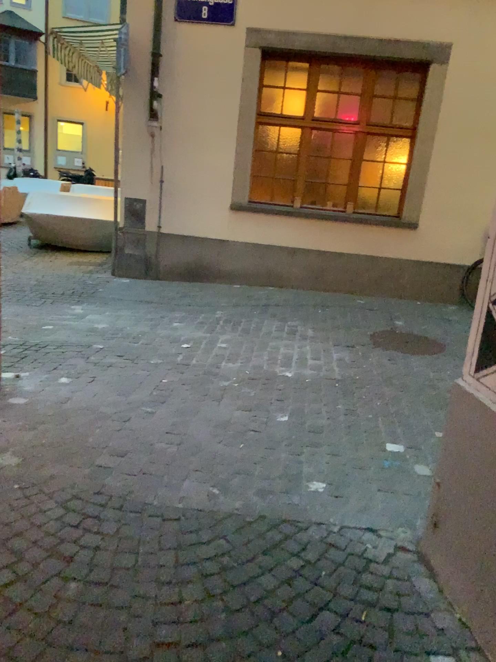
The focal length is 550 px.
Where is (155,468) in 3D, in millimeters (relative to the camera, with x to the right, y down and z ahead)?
(-444, 695, 2646)

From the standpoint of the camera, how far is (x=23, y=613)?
1.68 metres

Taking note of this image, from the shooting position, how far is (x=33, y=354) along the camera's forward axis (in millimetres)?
4180

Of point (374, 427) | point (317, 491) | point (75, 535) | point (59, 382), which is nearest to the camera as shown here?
point (75, 535)

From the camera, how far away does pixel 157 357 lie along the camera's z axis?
4371 millimetres

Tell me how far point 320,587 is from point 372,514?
545 mm

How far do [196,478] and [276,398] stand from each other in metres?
1.20

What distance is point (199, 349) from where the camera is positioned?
4.67 metres

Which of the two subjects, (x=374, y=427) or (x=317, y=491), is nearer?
(x=317, y=491)

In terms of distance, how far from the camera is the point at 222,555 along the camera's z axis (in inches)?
80.9

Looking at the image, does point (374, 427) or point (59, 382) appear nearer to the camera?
point (374, 427)

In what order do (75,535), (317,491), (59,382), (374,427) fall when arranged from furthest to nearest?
(59,382) → (374,427) → (317,491) → (75,535)

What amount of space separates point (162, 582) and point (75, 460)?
93cm

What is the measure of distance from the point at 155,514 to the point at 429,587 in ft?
3.56

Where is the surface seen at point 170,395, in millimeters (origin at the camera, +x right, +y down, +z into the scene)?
(-500, 469, 3586)

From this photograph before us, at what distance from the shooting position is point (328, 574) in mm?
1995

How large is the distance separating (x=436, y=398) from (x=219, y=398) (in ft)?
5.08

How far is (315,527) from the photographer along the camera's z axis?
2.27m

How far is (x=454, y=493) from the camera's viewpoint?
1905mm

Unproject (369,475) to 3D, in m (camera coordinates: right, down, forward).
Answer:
(0.60, 0.75, 2.71)

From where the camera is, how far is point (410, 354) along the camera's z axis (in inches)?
193

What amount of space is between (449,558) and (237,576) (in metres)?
0.74
